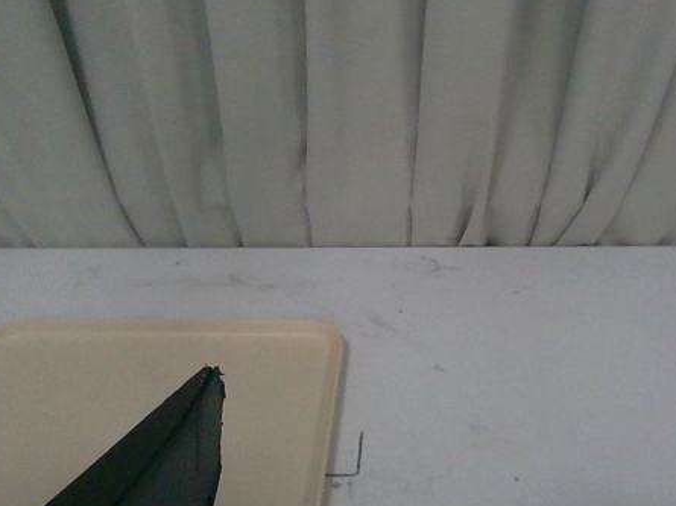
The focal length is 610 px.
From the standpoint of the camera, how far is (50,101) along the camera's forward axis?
540mm

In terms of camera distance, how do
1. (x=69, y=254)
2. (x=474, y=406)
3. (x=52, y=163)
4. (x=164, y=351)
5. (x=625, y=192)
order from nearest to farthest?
(x=474, y=406) < (x=164, y=351) < (x=625, y=192) < (x=52, y=163) < (x=69, y=254)

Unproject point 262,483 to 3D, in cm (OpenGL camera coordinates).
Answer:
(-4.7, -14.7, -39.4)

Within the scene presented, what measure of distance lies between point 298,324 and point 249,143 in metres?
0.164

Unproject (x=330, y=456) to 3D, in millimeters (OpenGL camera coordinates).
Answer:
(-4, -135, -408)

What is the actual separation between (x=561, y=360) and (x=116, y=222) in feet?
1.455

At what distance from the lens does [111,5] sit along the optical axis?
493mm

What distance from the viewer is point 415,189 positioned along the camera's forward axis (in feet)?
1.851

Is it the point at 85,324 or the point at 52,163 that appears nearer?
the point at 85,324

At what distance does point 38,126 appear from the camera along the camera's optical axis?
55.6 centimetres

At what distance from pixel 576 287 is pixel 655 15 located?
241mm

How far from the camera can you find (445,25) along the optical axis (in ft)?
1.515

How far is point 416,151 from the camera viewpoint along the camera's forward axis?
53.7 centimetres

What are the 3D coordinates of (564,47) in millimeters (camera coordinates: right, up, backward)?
(189, 172, -484)

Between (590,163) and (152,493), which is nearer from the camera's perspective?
(152,493)

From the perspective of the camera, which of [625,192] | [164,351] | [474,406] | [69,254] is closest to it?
[474,406]

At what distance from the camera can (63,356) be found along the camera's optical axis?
517mm

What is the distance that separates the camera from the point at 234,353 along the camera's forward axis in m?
0.504

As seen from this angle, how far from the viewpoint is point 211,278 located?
0.598 m

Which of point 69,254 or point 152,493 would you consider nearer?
point 152,493

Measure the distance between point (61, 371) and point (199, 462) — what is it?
454 millimetres

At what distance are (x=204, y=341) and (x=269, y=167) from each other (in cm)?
16.2

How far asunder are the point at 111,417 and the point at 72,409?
0.033 metres
